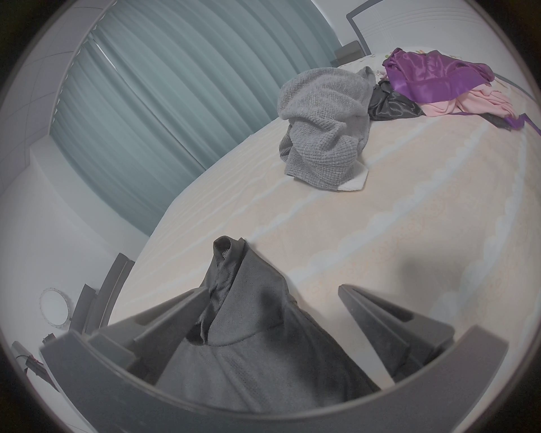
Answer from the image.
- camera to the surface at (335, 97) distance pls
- 14.9 centimeters
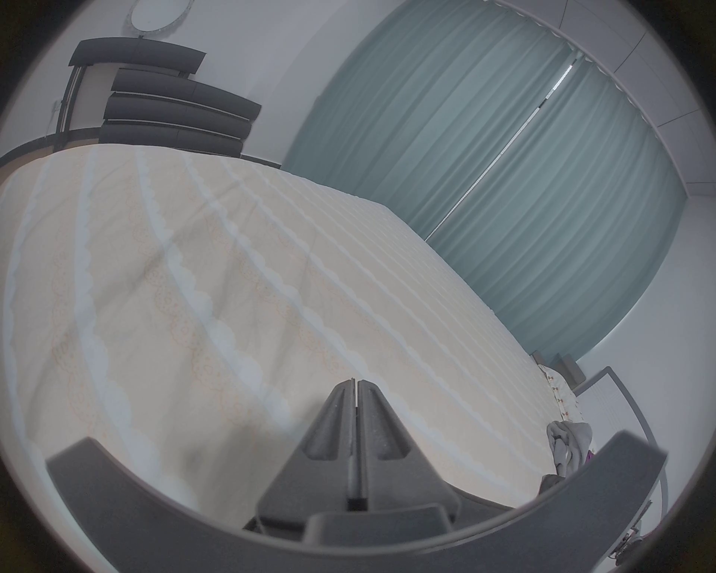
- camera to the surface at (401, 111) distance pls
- 116.3 centimeters
